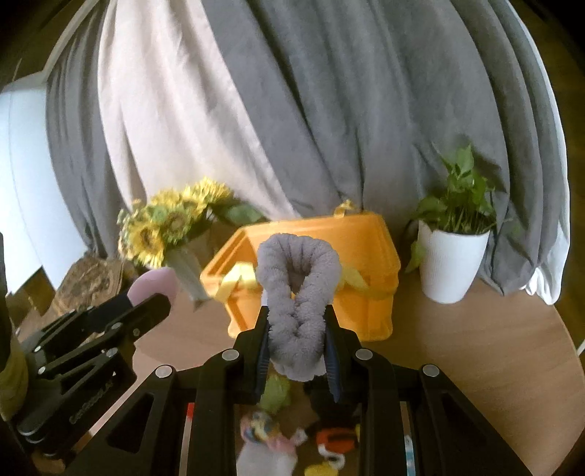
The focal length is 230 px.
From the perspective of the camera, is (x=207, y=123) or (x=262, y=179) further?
(x=262, y=179)

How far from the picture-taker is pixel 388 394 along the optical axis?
0.05 m

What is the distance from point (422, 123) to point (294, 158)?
0.29 m

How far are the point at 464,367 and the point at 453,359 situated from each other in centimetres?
2.4

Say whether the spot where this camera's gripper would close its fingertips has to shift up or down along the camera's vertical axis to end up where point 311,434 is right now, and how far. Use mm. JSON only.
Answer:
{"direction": "down", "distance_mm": 184}

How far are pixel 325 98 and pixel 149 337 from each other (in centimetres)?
63.3

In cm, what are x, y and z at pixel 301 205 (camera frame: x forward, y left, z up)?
(57.5, -1.4, 12.1)

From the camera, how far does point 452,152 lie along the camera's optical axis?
31.6 cm

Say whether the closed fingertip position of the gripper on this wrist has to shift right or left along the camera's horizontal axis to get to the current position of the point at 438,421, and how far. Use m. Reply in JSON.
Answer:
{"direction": "right", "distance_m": 0.040}

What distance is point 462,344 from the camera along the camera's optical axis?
0.27m

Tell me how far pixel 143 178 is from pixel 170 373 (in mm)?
654

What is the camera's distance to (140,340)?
40.9cm

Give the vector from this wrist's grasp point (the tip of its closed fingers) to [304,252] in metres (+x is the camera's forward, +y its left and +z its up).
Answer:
(0.007, -0.004, 0.036)

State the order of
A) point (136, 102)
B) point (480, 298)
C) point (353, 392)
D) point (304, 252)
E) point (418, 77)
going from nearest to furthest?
1. point (353, 392)
2. point (304, 252)
3. point (418, 77)
4. point (480, 298)
5. point (136, 102)

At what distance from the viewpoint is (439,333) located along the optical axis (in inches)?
12.01

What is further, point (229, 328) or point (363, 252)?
point (363, 252)

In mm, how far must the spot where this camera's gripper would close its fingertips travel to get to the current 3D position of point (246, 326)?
281

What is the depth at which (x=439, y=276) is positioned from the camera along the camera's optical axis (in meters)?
0.33

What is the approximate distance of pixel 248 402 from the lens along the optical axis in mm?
62

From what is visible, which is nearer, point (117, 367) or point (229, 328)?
point (117, 367)

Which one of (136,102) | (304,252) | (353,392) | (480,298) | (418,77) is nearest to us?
(353,392)

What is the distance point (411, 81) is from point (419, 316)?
46.0 cm

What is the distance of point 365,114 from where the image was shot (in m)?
0.34

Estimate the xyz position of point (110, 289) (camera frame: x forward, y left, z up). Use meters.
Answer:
(0.552, 0.616, -0.125)

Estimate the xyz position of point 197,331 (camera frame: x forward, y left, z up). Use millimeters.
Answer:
(421, 205, -166)

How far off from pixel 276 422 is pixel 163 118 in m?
0.66

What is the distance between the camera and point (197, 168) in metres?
0.51
